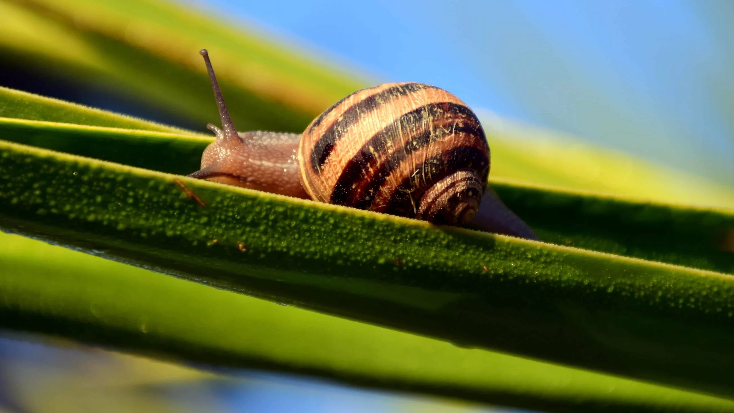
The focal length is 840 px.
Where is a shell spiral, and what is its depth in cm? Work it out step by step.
Location: (398, 153)
Edge pixels: (299, 146), (489, 162)
Span in the image = √((489 - 299)² + (162 - 146)²) = 191 px
Real span ≈ 2.7 cm
Depth = focal length × real span / span in the image = 840 × 2.7 / 191 = 11.9 cm
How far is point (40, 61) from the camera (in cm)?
14.0
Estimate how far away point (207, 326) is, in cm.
9.8
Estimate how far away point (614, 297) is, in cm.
9.0
